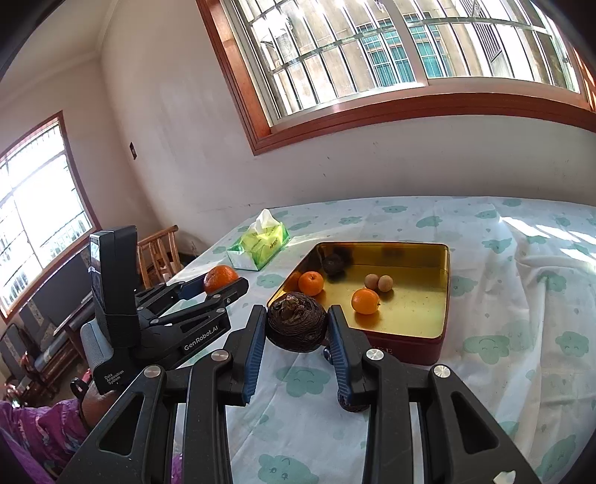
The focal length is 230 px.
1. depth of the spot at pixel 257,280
48 cm.
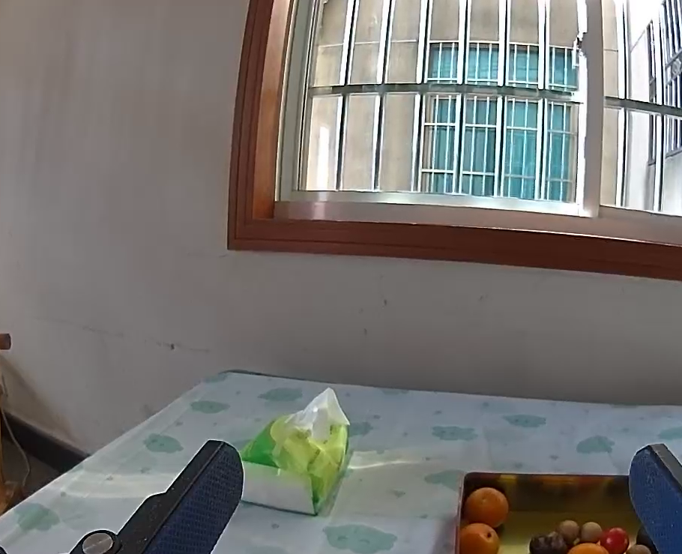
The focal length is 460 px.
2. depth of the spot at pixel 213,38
100 cm.
